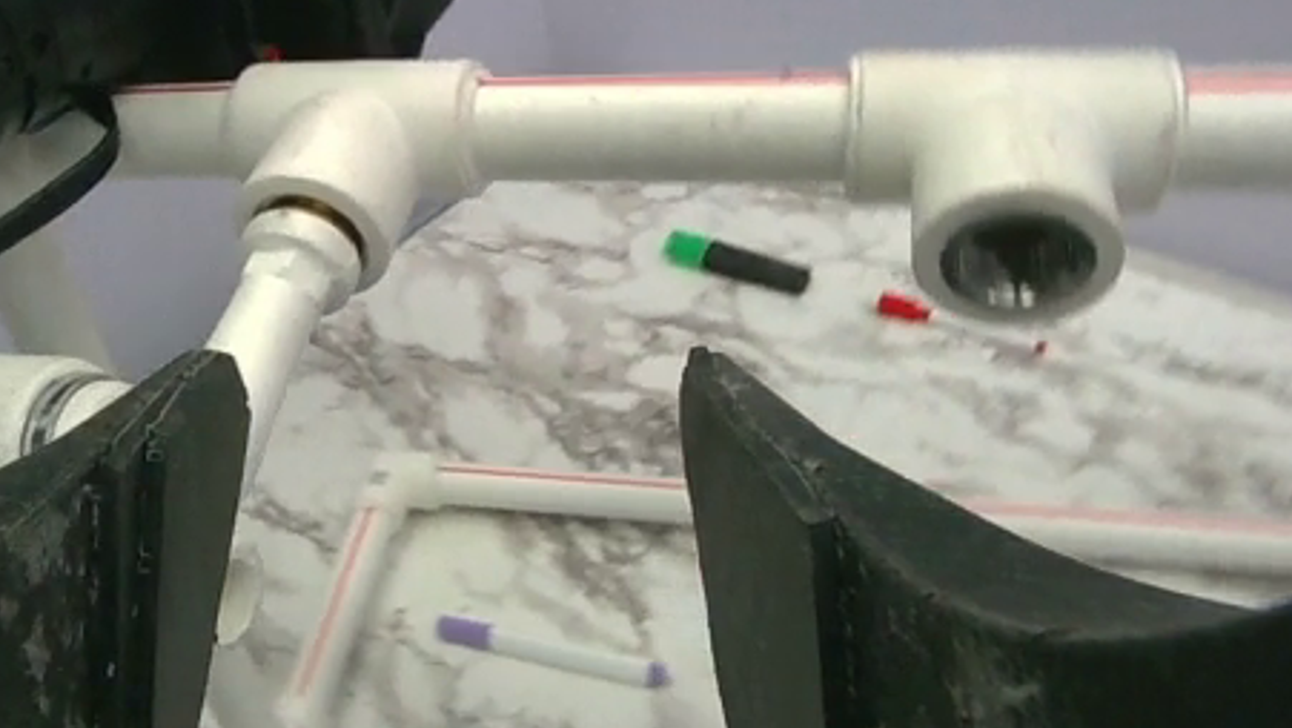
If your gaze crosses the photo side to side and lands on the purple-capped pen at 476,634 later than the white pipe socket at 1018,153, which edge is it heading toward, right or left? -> Left
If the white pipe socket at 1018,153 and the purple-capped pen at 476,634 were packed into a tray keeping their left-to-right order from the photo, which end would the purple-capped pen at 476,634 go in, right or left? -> Left
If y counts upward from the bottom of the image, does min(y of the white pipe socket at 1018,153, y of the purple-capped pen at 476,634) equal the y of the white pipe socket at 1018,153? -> No
